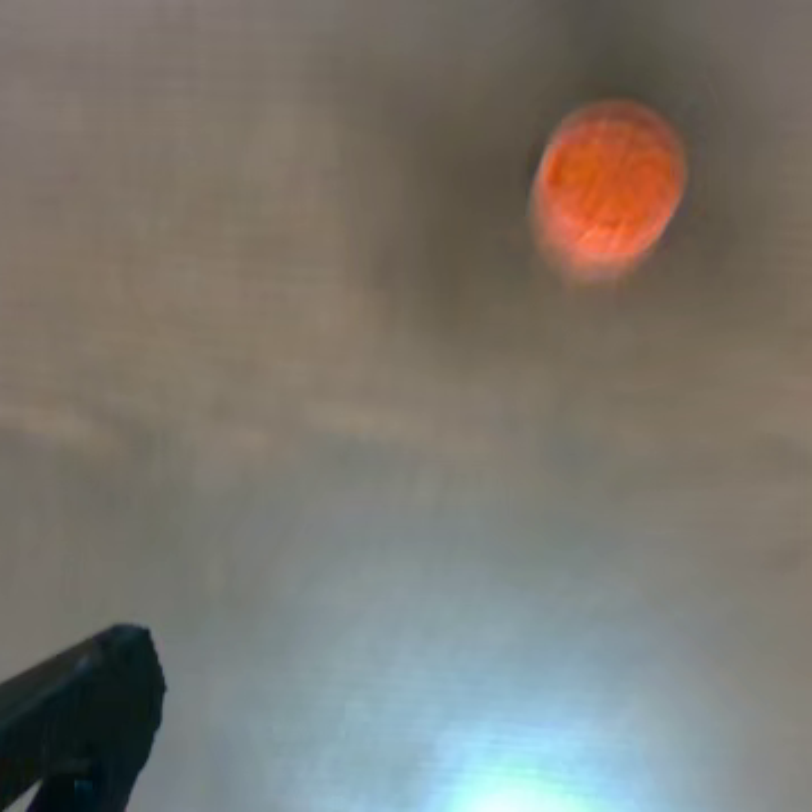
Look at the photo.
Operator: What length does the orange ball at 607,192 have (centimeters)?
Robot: 7.5 cm
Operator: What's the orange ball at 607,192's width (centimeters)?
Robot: 5.1 cm
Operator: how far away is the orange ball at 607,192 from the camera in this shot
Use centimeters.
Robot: 26.8 cm
